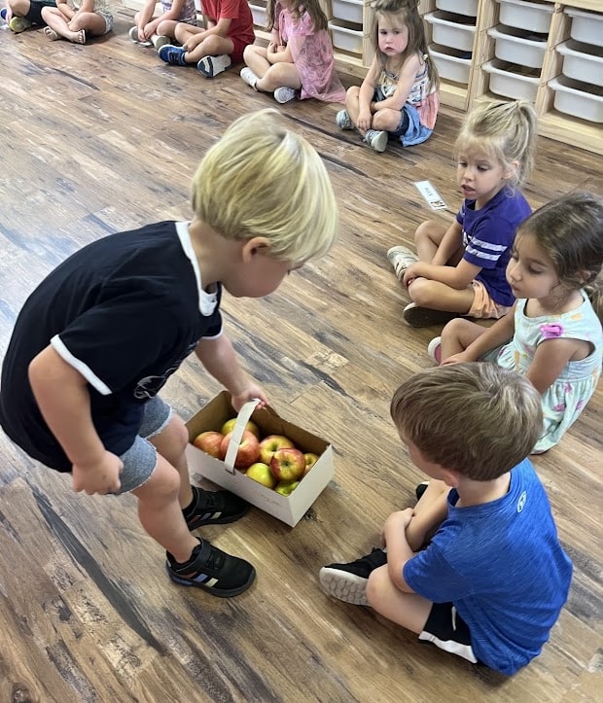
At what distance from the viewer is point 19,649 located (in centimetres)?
128

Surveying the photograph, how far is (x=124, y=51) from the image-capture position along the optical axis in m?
3.86

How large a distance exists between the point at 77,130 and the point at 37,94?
57 cm

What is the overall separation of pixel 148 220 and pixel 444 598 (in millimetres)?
1801

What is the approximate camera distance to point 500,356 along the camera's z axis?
1619mm

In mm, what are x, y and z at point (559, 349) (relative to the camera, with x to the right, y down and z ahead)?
(557, -4, 1394)

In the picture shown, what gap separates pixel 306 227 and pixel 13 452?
1.16 m

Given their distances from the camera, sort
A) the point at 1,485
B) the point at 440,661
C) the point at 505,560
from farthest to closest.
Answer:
the point at 1,485
the point at 440,661
the point at 505,560

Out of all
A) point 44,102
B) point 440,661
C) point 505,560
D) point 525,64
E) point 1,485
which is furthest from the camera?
point 44,102

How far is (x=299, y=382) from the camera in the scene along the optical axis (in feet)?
5.87

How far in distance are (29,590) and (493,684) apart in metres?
0.95

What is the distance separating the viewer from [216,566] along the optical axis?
4.36ft

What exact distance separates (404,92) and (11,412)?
2233 mm

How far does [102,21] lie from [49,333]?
375cm

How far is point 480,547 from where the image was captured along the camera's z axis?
40.3 inches

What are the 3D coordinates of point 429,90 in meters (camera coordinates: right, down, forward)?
(0.54, -1.11, 2.74)

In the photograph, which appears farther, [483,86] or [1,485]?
[483,86]

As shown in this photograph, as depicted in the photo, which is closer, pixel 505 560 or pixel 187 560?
pixel 505 560

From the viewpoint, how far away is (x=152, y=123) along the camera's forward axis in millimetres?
3051

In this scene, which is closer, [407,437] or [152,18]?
[407,437]

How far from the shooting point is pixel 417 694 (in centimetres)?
119

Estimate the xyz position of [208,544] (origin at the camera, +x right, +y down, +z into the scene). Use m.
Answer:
(-0.19, 0.40, 1.35)

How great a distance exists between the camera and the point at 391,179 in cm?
257
